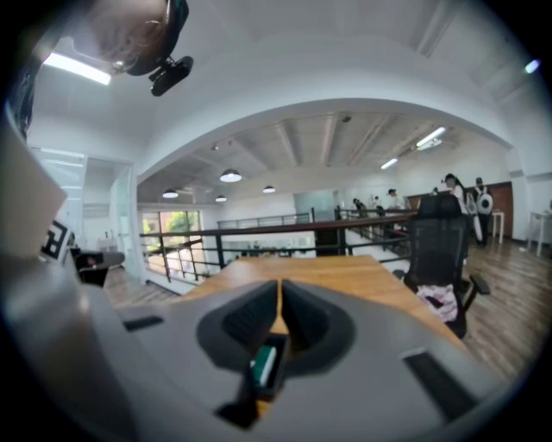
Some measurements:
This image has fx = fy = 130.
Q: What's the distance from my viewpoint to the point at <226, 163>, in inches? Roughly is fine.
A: It's 199in away.
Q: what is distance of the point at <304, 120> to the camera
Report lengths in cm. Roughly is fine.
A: 311cm, roughly.
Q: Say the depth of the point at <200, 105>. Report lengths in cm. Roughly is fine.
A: About 132cm.
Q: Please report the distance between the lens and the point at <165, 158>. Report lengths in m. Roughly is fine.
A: Somewhere near 1.52m.
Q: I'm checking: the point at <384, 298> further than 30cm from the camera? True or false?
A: true
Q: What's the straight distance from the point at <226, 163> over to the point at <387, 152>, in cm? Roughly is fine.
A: It's about 690cm.
